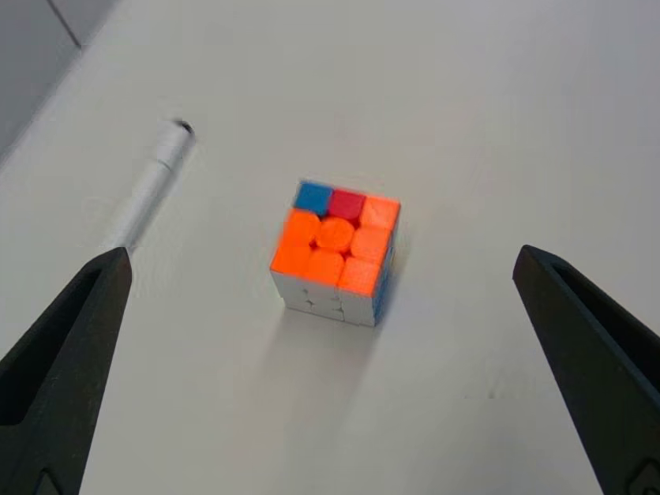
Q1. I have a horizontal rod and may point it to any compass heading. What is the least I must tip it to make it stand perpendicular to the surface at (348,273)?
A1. About 89 deg.

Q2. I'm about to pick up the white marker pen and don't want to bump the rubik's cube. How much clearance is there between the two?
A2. About 0.11 metres.

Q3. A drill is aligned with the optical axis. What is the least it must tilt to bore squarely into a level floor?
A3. About 26 deg.

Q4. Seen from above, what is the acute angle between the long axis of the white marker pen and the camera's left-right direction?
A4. About 68 deg.

